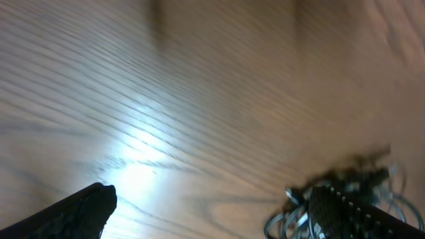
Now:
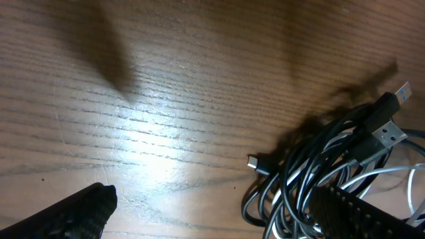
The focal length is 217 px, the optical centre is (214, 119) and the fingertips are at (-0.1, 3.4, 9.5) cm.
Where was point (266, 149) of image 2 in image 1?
[298, 185]
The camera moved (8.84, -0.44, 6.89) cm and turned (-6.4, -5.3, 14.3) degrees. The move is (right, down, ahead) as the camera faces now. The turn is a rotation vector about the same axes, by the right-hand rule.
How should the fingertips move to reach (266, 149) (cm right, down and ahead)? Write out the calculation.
Same point in image 1: (298, 185)
Lens distortion: small
Without the rotation = (298, 185) rotated by (6.4, 5.3, -14.3) degrees = (331, 136)
Parallax in x = 331 − 266 = 65 px
Pixels from centre = 331 − 214 = 117 px
Depth = (focal length × move right − pixels from centre × move ahead) / parallax = (217 × 8.84 − 117 × 6.89) / 65 = (1918.28 − 806.13) / 65 = 1112.15 / 65 = 17.1 cm
Right of the camera = (x − centre x) × depth / focal length = (266 − 214) × 17.1 / 217 = 4.1 cm
Down from the camera = (y − centre y) × depth / focal length = (149 − 119) × 17.1 / 217 = 2.4 cm
From the fingertips = (right, down, depth) − fingertips = (4.1, 2.4, 17.1) − (-0.1, 3.4, 9.5) = (4.2, -1.0, 7.6) cm
Would closing now pinch that exact spot? no
